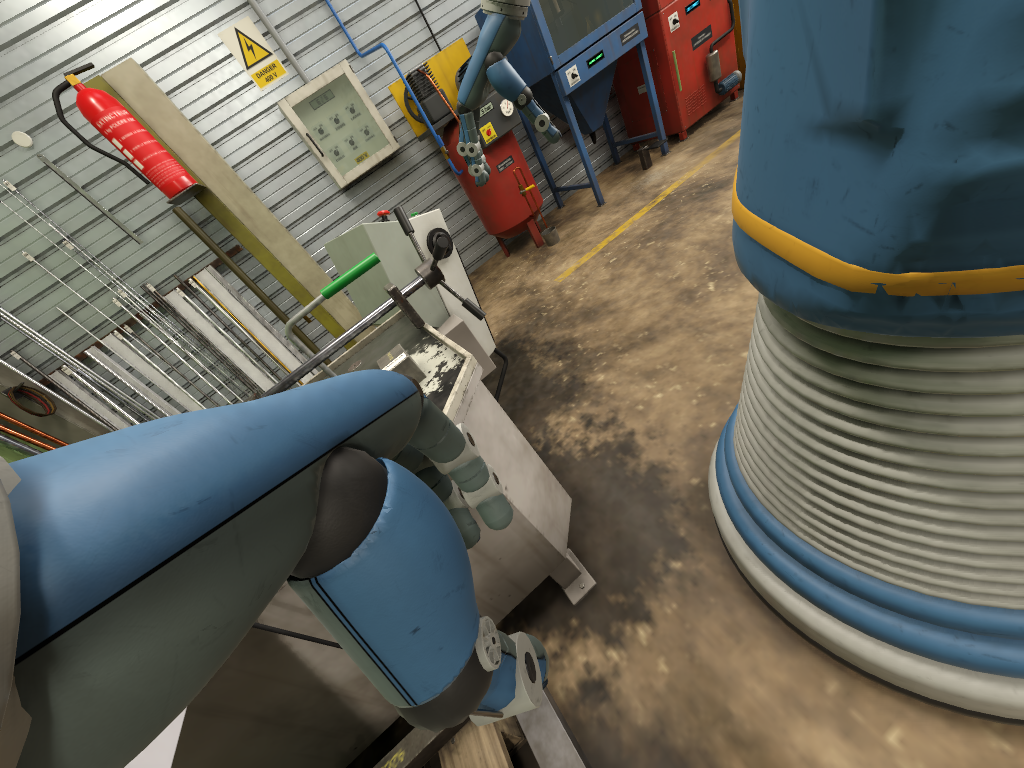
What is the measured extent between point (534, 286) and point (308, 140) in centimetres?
162.1

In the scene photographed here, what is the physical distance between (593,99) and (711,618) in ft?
10.065

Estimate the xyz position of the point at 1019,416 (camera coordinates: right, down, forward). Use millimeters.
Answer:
(432, 28, 310)

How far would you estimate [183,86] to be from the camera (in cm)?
202.3

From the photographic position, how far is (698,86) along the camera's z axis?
2.675m

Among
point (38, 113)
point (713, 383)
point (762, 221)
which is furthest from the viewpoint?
point (38, 113)

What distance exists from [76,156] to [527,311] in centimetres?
254.1

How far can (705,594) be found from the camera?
30.40 inches

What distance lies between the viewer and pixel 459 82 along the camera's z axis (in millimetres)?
2338

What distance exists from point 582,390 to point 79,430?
3012 mm

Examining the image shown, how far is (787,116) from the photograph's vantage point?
0.907ft

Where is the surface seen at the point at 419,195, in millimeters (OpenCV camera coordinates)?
(-694, -1414, 2729)

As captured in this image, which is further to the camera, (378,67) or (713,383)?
(378,67)

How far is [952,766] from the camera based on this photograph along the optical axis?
0.503 meters

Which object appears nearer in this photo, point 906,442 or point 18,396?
point 906,442

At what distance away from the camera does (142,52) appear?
1909mm

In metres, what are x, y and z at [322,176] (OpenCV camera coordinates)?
(-1.271, -1.392, 2.440)

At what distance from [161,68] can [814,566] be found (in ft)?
11.030

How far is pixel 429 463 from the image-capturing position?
26.7 cm

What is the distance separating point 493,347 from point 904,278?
3.981 feet

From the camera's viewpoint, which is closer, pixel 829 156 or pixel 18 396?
pixel 829 156

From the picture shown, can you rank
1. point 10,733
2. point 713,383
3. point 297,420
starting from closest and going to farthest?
1. point 10,733
2. point 297,420
3. point 713,383

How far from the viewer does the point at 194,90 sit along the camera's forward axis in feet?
6.688
